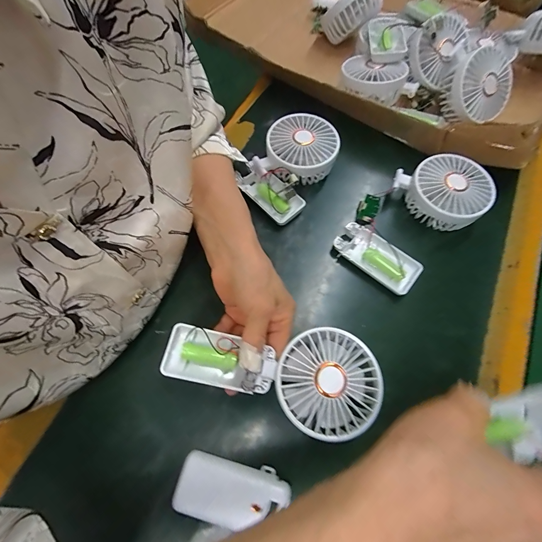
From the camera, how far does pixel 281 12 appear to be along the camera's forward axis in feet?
2.06

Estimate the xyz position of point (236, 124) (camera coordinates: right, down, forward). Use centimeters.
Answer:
(-5.0, -21.1, 41.8)

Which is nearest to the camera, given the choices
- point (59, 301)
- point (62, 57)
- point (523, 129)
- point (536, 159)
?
point (62, 57)

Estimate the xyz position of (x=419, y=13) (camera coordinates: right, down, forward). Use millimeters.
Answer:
(238, -412, 466)

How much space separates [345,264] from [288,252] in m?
0.07

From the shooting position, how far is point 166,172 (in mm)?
233

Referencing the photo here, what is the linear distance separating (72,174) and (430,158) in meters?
0.36

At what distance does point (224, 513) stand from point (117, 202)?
260 millimetres

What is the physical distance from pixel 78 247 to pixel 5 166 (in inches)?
2.46

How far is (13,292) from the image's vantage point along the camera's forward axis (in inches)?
6.73

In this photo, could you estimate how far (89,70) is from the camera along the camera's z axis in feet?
0.53

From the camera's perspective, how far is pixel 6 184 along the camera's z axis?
0.513ft

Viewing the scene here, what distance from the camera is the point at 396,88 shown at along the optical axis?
39.1cm

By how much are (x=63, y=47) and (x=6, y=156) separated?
0.06 meters

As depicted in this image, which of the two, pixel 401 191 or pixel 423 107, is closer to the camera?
pixel 401 191

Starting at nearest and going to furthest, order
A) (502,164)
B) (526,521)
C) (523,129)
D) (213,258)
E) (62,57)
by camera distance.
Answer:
(526,521) → (62,57) → (213,258) → (523,129) → (502,164)

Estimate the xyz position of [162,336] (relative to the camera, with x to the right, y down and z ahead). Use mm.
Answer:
(-112, 68, 299)

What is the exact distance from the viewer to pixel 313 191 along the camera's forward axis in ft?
1.25

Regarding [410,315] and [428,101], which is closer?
[410,315]

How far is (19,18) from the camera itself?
0.460 ft

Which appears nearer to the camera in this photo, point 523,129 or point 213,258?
point 213,258

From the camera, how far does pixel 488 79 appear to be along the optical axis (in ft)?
1.20

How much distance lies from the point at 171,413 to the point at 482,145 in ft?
1.50
